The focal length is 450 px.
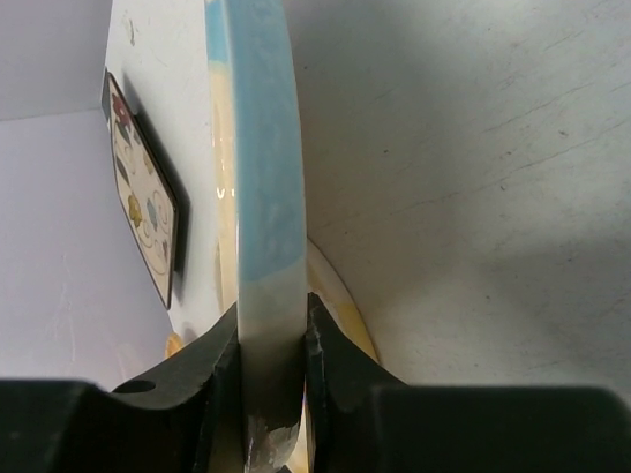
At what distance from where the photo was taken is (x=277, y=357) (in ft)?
0.327

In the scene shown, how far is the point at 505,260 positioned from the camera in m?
0.153

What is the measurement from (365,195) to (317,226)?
0.047 m

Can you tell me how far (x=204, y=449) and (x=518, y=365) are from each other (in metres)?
0.132

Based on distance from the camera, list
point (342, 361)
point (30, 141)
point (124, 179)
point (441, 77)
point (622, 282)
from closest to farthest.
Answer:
1. point (342, 361)
2. point (622, 282)
3. point (441, 77)
4. point (124, 179)
5. point (30, 141)

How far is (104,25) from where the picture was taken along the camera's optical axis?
56.1 cm

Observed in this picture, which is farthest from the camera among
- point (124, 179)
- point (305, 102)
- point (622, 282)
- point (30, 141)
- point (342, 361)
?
point (30, 141)

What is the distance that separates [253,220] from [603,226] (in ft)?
0.315

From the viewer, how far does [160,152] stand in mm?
473

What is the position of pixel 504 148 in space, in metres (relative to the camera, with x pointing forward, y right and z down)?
(0.143, 0.059, -0.027)

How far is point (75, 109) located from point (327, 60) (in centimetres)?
64.7

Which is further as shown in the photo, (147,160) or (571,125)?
(147,160)

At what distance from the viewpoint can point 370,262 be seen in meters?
0.216

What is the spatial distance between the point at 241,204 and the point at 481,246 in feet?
0.325

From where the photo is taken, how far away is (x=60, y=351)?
0.637 meters

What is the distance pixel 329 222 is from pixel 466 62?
11.0 centimetres

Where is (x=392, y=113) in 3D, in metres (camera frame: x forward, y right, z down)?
(0.180, 0.030, -0.048)

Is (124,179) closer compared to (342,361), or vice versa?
(342,361)

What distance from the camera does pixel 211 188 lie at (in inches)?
14.69

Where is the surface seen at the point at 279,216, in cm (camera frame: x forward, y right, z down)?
(9.6, -0.8, -0.4)

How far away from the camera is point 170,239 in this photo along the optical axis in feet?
1.588

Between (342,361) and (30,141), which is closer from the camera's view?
(342,361)

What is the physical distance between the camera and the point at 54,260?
0.659 meters
